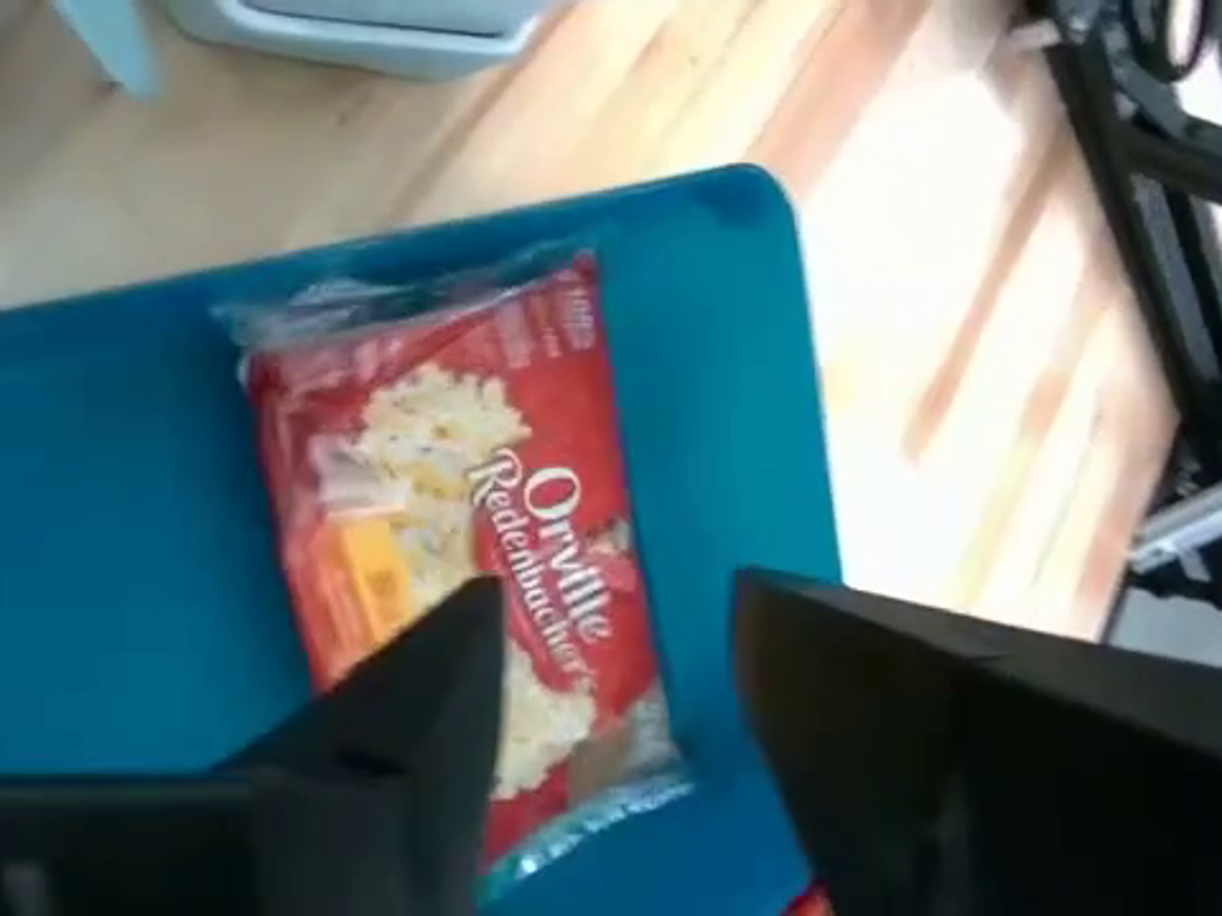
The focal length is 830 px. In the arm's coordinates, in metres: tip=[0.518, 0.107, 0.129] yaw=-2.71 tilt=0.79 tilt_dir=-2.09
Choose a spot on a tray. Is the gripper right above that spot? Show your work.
Tray: pixel (3, 611)
Spot straight below the gripper: (342, 581)
Gap right in the image ≈ -0.057 m
Gap up in the image ≈ -0.005 m
Image right, in the arm's axes = (cos(yaw), sin(yaw)) = (cos(-2.71), sin(-2.71)) = (-0.908, -0.418)
Image up, in the arm's axes = (-sin(yaw), cos(yaw)) = (0.418, -0.908)
Move = gap right × image right + gap up × image up = -0.057 × (-0.908, -0.418) + (-0.005) × (0.418, -0.908) = (0.050, 0.028) m
Goal = tip + move = (0.518, 0.107) + (0.050, 0.028) = (0.568, 0.135) m
Distance to move = √(0.050² + 0.028²) = 0.057 m
Lined up (within 0.02 m)? 0.057 ≥ 0.02, so no
